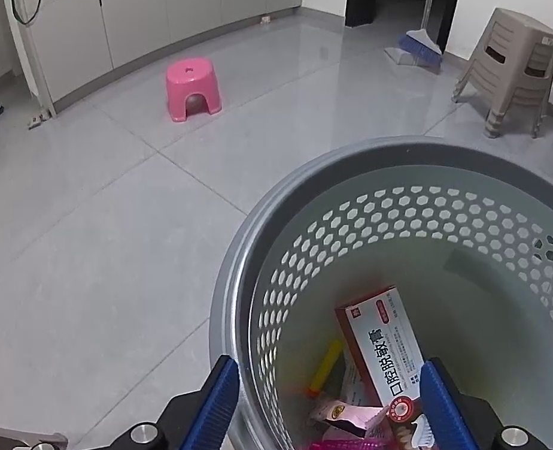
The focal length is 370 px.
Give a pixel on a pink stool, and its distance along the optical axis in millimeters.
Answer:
(191,91), 1552 millimeters

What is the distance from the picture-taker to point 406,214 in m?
0.27

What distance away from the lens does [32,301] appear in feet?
3.34

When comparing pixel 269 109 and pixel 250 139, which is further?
pixel 269 109

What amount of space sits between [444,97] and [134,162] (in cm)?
158.0

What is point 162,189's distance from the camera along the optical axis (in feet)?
4.32

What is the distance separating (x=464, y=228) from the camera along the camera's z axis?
271 mm

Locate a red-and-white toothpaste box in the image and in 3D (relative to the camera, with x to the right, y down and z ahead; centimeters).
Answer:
(384, 348), at (9.1, 10.5, 29.1)

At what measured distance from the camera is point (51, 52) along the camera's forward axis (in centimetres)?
157.8

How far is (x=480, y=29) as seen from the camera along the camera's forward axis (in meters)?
1.82

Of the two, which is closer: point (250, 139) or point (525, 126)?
point (250, 139)

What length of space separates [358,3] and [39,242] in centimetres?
259.4

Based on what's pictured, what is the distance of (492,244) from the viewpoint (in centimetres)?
26.3

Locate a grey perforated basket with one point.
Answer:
[233,288]

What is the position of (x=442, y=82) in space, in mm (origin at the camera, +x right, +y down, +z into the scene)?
(941, -874, 1902)

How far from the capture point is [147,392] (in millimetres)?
832

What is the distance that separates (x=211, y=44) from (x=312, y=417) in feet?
8.13

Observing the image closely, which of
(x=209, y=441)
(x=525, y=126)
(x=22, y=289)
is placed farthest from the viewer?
(x=525, y=126)

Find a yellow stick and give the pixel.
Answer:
(326, 362)

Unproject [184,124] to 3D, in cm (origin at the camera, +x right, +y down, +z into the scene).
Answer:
(-42.7, -46.0, 160.0)

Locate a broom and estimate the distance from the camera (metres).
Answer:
(416, 49), 1.937 metres

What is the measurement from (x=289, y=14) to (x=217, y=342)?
10.282 feet
